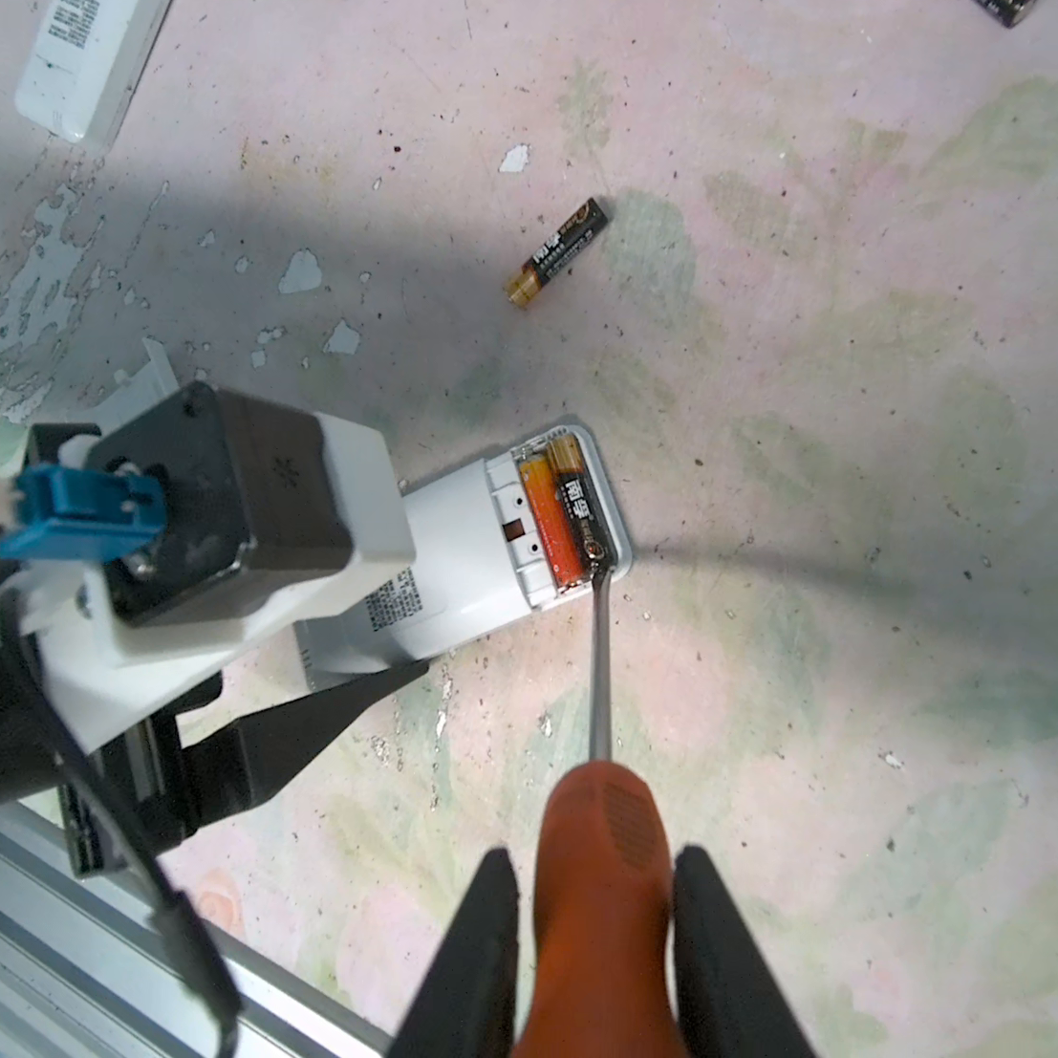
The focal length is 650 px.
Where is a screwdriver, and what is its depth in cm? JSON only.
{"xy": [593, 924], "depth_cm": 7.6}
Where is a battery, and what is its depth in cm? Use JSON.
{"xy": [586, 224], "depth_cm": 22.6}
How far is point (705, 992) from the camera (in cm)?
6.8
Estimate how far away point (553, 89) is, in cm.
24.3
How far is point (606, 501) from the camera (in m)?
0.22
